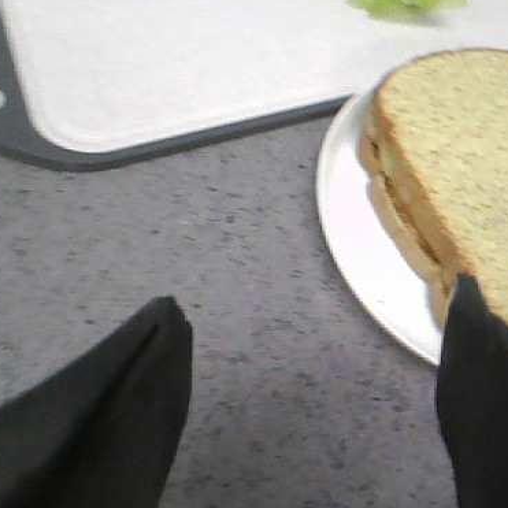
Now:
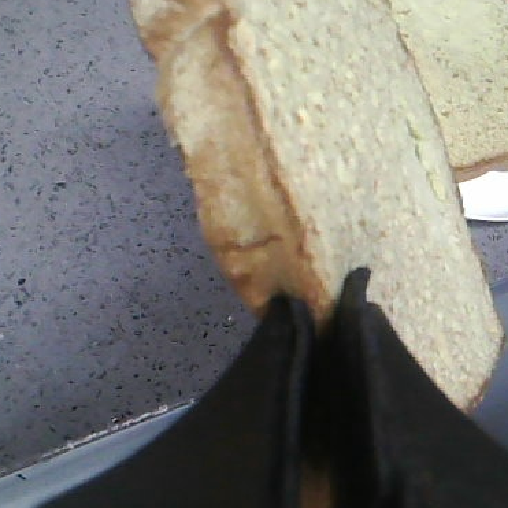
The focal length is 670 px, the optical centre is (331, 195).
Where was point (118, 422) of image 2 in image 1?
out of view
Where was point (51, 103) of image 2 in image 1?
[64, 323]
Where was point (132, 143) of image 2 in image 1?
hidden
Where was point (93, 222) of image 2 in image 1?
hidden
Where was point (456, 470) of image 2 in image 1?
on the gripper
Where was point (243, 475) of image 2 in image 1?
on the gripper
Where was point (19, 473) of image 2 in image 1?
out of view
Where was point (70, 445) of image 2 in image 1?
out of view
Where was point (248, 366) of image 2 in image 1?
on the gripper
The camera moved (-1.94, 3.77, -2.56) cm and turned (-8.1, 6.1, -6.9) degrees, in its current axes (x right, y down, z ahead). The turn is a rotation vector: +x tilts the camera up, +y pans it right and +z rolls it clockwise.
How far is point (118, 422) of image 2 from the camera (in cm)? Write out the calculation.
In image 1: out of view, so can't triangulate
Depth by eye ≈ 24.7 cm
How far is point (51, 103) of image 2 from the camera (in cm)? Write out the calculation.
In image 1: (64, 323)
Lens distortion: small
Without the rotation = (64, 323) rotated by (8.1, -6.1, 6.9) degrees = (-27, 193)
Shift in y = 193 − 103 = 90 px
Pixels from centre = 193 − 195 = -2 px
Depth = (focal length × move down − pixels from centre × move ahead) ÷ shift = (670 × 3.77 − (-2) × (-2.56)) ÷ 90 = (2525.9 − 5.12) ÷ 90 = 2520.78 ÷ 90 = 28.0 cm
